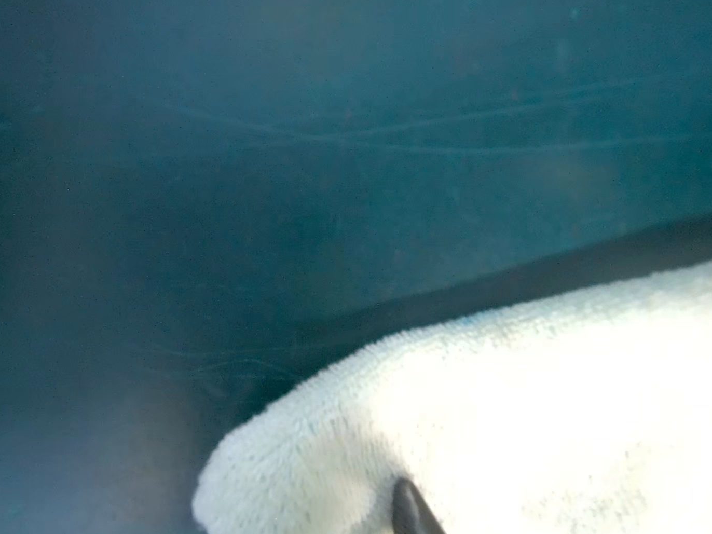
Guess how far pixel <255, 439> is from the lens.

That's 3.1 inches.

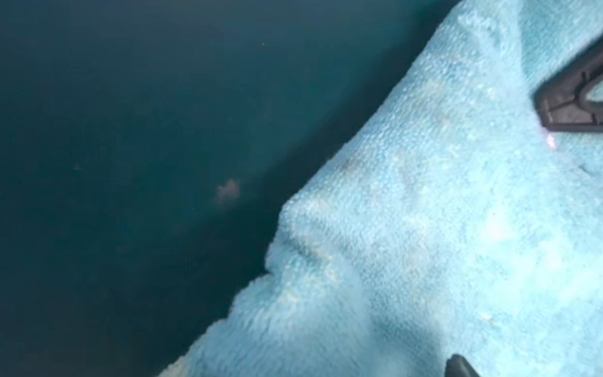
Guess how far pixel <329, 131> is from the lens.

That's 4.3 inches.

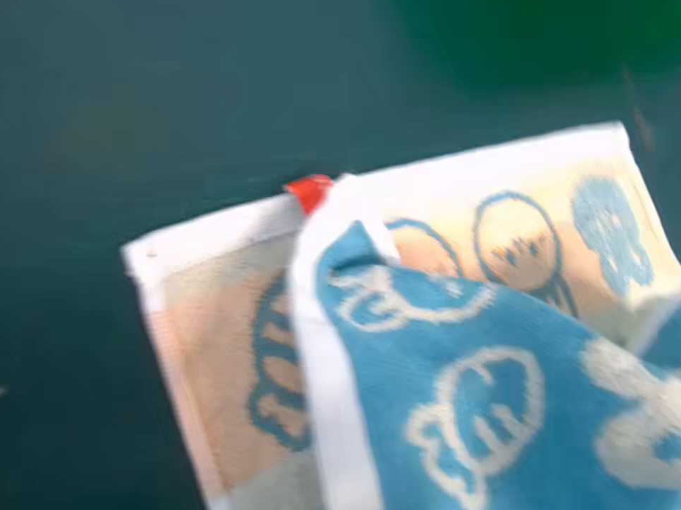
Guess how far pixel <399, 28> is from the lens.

That's 8.9 inches.

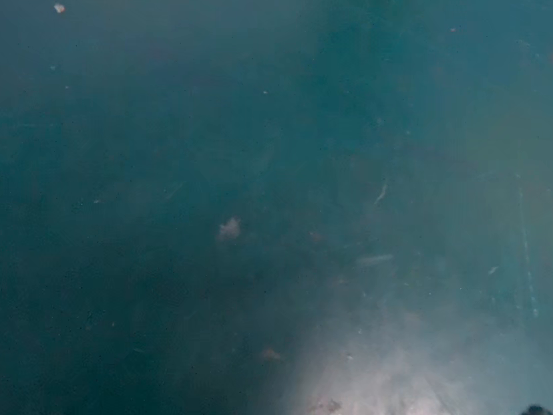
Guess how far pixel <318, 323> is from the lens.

That's 5.9 inches.

